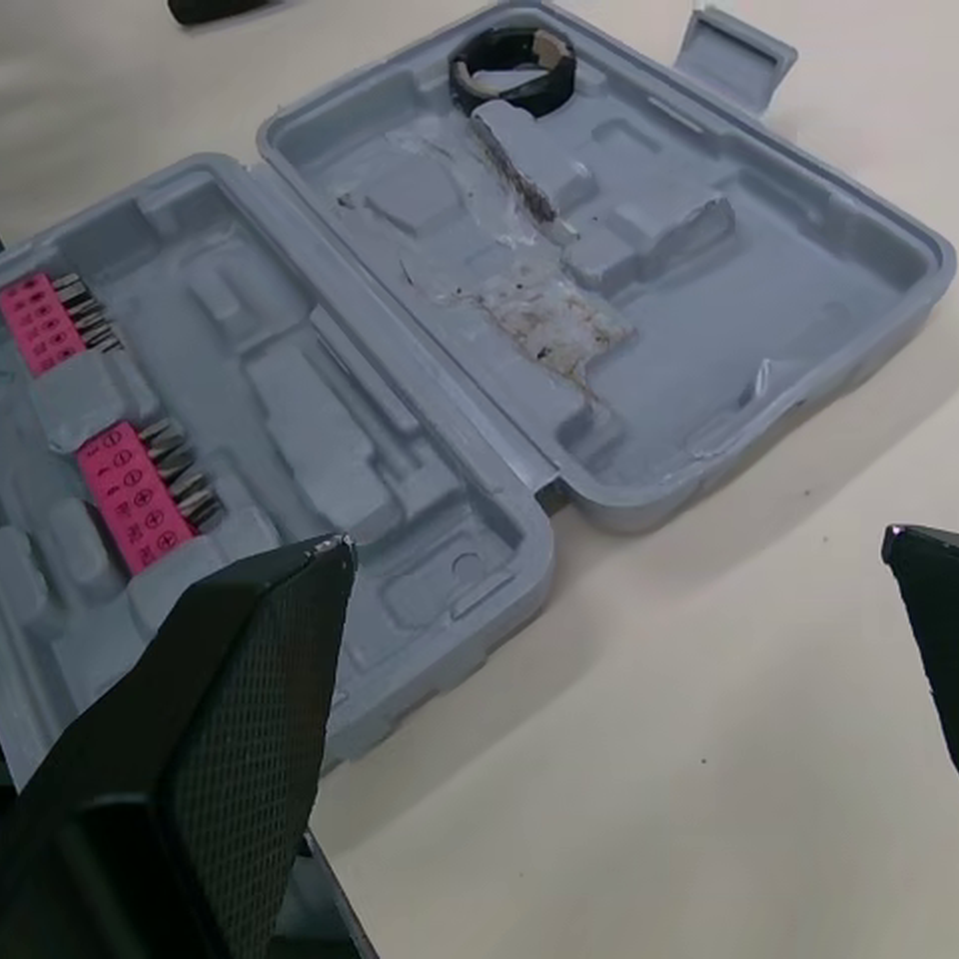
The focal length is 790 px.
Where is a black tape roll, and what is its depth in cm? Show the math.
Position in the image: (504, 48)
Opposite edges: (450, 69), (574, 73)
Apparent span = √((574 - 450)² + (73 - 69)²) = 124 px
Physical span ≈ 4.6 cm
Distance = focal length · physical span / apparent span = 790 · 4.6 / 124 = 29.3 cm
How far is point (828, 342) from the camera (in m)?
0.204
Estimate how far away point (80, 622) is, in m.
0.186
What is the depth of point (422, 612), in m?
0.177
